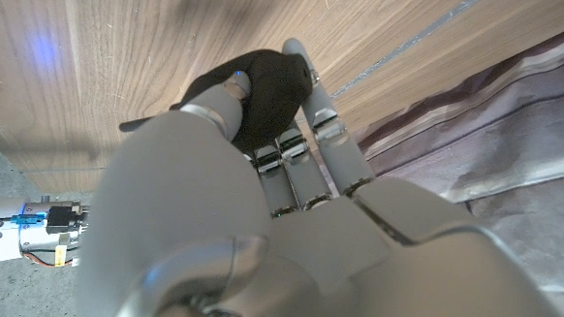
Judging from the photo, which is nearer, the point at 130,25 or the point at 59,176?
the point at 130,25

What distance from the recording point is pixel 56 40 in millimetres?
183

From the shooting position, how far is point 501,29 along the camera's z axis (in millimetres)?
335

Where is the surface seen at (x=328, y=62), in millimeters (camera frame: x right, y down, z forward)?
(63, -122, 309)

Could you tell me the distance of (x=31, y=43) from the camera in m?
0.180

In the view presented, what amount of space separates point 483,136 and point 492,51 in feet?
0.466

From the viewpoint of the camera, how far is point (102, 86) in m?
0.247

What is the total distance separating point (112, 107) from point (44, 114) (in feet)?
0.270

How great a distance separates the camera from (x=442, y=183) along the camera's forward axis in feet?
1.631

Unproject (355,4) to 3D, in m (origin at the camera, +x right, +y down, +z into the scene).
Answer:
(0.073, -0.143, 0.228)

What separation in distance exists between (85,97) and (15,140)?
0.169 meters

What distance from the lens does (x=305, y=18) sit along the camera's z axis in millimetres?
229

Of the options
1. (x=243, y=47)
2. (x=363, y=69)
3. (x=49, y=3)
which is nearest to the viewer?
(x=49, y=3)

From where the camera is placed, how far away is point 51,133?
0.309m

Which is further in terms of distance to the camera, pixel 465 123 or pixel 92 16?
pixel 465 123

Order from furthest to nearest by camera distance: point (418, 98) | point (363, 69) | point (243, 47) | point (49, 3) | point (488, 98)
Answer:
point (418, 98) → point (488, 98) → point (363, 69) → point (243, 47) → point (49, 3)

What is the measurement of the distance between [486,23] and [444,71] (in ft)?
0.360

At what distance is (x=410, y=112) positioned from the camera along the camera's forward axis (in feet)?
1.782

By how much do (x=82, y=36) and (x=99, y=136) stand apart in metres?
0.218

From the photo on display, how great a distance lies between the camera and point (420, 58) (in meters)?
0.358

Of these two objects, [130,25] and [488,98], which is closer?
[130,25]

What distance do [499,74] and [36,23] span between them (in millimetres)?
677

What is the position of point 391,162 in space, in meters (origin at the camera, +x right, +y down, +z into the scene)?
(0.265, 0.009, 0.543)
